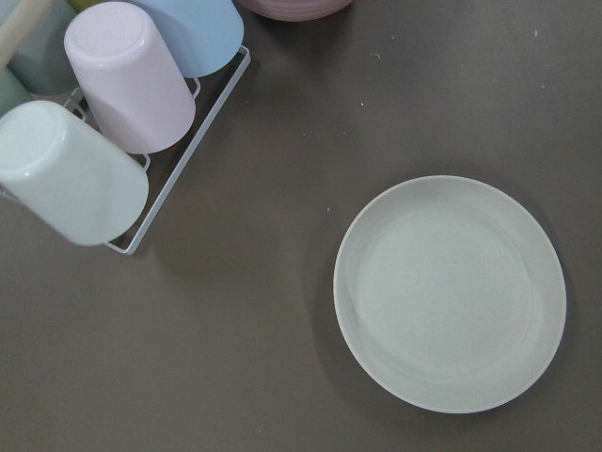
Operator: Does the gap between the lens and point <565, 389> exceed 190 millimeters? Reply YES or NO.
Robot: YES
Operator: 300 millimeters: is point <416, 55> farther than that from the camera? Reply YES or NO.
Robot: YES
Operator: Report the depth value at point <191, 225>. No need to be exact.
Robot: approximately 408 millimeters
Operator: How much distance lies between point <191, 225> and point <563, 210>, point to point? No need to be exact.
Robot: approximately 349 millimeters
